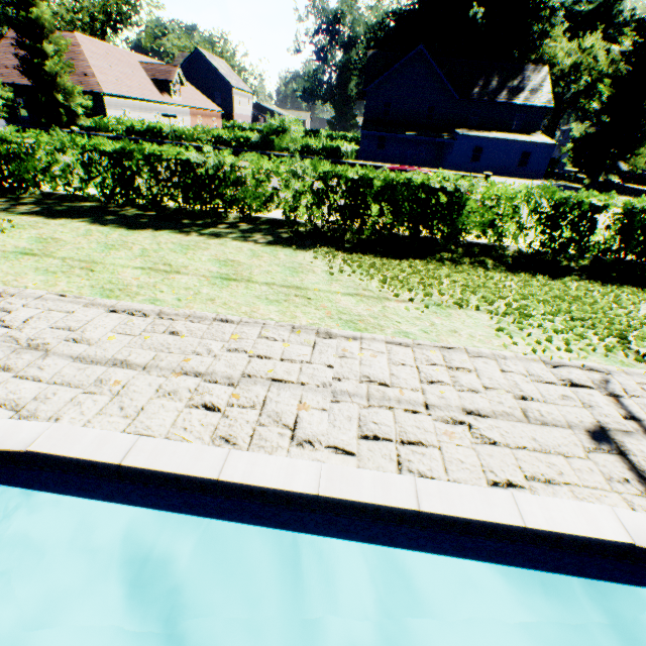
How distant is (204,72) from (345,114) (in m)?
39.2

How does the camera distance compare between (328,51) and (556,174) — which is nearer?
(556,174)

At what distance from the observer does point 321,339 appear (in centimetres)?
465

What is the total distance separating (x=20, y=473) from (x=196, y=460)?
5.73ft

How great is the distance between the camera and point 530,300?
648cm

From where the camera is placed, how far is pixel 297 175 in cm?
851

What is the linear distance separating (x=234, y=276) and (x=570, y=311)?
6481mm

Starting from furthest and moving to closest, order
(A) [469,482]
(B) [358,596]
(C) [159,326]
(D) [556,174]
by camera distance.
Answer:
(D) [556,174] > (C) [159,326] > (B) [358,596] > (A) [469,482]

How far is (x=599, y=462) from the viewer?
10.6 feet

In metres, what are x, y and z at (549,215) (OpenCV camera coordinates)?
(5.80, -2.75, 8.27)

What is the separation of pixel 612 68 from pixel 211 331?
57368mm

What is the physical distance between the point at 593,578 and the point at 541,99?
159 feet

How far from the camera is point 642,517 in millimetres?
2723

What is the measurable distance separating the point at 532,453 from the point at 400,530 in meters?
1.56

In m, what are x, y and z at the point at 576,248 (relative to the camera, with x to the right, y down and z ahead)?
(6.78, -1.98, 8.63)

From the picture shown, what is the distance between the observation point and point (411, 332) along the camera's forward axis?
16.6 ft

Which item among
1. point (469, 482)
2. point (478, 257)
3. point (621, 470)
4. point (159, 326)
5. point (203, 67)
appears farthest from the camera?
point (203, 67)

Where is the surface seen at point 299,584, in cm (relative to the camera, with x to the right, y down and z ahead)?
(-27, 293, 362)

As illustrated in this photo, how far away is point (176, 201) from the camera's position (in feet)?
29.7

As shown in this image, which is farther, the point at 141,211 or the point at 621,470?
the point at 141,211

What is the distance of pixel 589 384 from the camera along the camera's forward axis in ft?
14.2

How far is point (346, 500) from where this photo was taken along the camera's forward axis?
8.62 feet

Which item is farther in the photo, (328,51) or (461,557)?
(328,51)
